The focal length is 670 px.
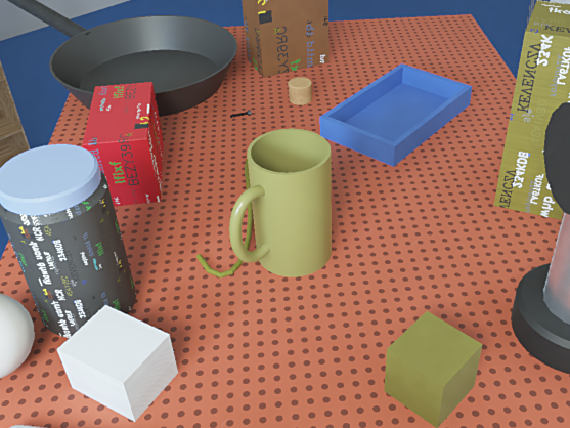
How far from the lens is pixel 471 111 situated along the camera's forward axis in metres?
0.821

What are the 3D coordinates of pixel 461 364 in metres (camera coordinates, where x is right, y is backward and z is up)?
(0.123, -0.462, -0.105)

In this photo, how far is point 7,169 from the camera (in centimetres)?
50.6

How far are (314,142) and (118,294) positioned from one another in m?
0.208

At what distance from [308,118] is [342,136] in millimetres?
75

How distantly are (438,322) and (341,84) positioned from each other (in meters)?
0.473

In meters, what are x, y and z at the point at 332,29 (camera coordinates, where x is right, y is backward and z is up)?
(0.073, -1.031, 0.286)

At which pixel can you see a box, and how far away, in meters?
[536, 100], 0.587 meters

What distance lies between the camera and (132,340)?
502 mm

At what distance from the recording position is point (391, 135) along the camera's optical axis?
78.0 centimetres

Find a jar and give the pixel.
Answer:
(64, 234)

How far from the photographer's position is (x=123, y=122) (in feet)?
2.242

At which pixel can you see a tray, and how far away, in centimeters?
(395, 114), 81.8 centimeters

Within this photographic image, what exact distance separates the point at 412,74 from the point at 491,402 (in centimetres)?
49.0

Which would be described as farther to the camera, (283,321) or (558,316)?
(283,321)

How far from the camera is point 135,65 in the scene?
0.950 metres

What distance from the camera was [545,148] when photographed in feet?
1.514

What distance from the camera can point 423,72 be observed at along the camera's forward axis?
2.792 feet
